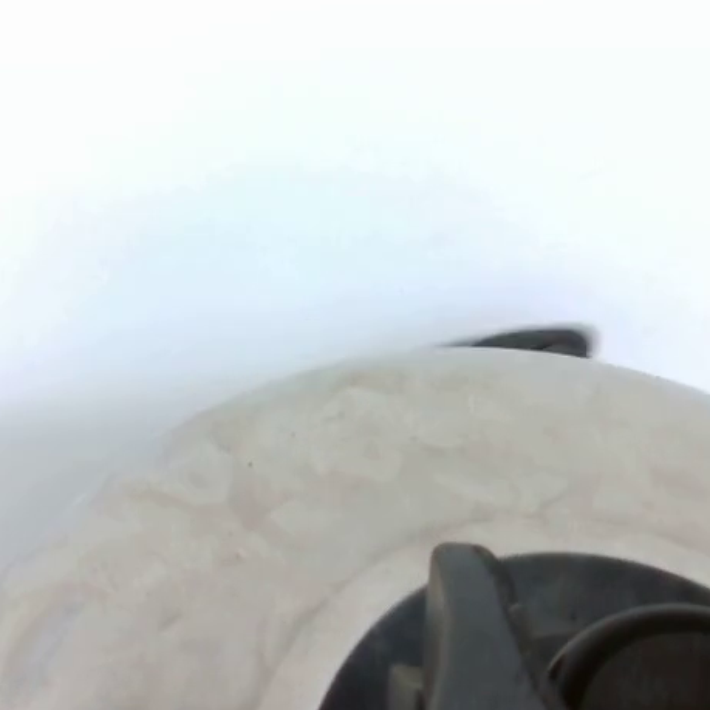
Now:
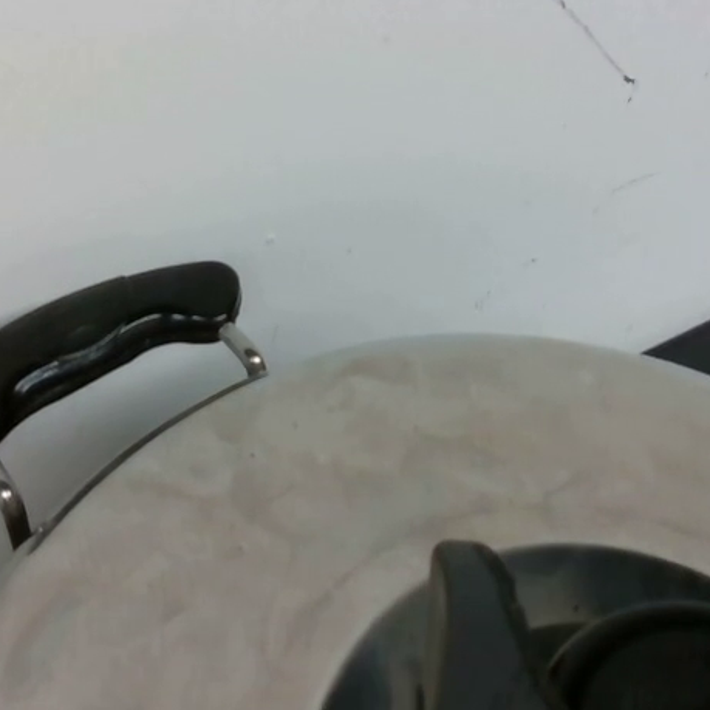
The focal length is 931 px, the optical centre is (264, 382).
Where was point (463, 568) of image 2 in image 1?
on the gripper
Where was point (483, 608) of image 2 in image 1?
on the gripper
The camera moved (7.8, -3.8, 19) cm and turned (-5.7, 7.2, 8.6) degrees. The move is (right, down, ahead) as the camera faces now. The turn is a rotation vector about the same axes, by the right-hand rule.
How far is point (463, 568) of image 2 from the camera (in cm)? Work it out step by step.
Same point in image 1: it moves with the camera, so can't triangulate
Estimated depth ≈ 10.3 cm
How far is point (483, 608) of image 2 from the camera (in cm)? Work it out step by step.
Same point in image 1: it moves with the camera, so can't triangulate
Estimated depth ≈ 9.2 cm
